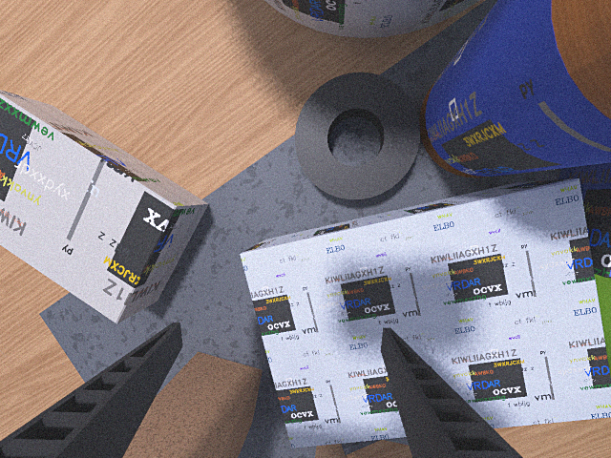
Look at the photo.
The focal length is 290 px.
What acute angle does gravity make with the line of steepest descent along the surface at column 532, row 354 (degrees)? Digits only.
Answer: 90
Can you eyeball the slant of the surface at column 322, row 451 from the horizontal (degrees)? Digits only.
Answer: 90
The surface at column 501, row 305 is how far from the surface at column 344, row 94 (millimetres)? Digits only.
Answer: 134
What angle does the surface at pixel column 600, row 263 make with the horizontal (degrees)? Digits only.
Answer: 90
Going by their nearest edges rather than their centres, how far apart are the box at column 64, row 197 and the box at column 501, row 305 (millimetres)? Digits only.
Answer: 47
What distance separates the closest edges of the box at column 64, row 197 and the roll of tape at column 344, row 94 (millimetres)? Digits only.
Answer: 71
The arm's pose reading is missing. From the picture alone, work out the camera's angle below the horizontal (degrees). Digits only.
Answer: 79
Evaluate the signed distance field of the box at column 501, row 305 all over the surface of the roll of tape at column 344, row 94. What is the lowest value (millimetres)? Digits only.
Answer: 12
